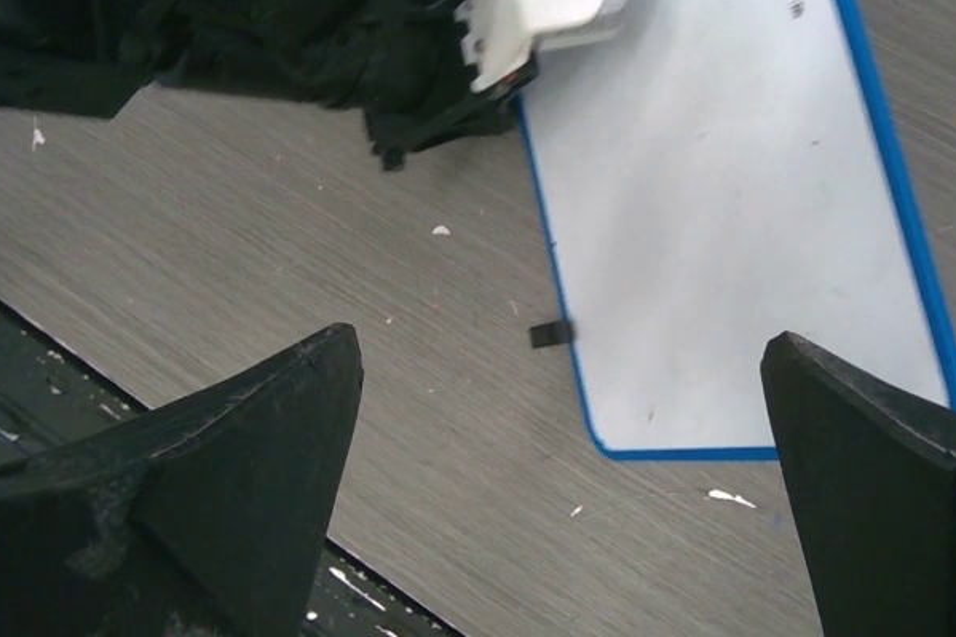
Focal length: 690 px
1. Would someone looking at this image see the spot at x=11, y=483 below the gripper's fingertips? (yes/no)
Yes.
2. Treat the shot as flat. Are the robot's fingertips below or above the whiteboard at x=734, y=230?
Below.
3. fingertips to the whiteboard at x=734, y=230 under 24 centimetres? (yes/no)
Yes.
